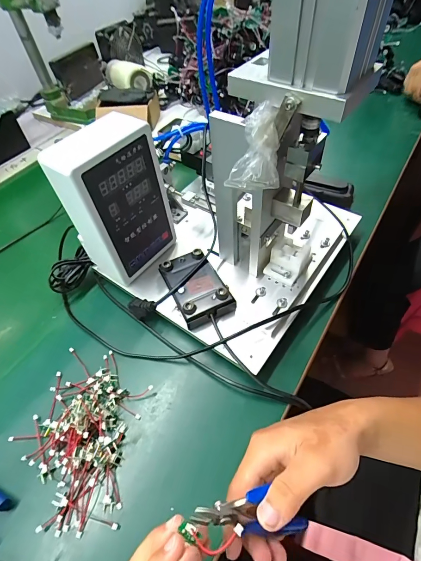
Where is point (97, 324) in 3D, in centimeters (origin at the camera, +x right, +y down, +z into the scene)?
(-14.9, 5.8, 41.4)

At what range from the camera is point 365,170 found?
0.656 metres

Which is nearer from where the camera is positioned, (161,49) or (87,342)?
(87,342)

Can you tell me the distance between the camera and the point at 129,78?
0.762 m

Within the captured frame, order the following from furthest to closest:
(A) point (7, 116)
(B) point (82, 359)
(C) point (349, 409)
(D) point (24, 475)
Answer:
(A) point (7, 116) > (B) point (82, 359) > (D) point (24, 475) > (C) point (349, 409)

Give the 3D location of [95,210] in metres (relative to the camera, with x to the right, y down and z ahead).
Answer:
(-0.121, -0.073, 0.331)

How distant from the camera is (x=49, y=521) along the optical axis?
0.289 m

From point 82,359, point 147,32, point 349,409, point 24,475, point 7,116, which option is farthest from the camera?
point 147,32

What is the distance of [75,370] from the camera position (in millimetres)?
379

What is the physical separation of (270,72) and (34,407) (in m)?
0.407

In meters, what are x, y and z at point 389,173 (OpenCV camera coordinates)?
(0.380, -0.226, 0.667)

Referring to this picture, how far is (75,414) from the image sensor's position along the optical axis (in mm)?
330

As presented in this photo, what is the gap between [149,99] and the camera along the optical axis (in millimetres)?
682

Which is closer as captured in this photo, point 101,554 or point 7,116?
point 101,554

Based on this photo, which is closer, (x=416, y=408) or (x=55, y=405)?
(x=416, y=408)

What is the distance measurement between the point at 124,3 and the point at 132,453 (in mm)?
1425

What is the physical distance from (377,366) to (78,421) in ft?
3.238

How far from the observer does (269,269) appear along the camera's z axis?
41.2cm

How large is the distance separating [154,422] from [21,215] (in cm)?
58.0

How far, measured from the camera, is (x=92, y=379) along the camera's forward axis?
368 millimetres

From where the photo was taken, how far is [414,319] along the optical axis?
1.024m

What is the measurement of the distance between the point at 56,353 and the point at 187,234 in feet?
0.833

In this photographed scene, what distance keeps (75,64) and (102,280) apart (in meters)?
0.599
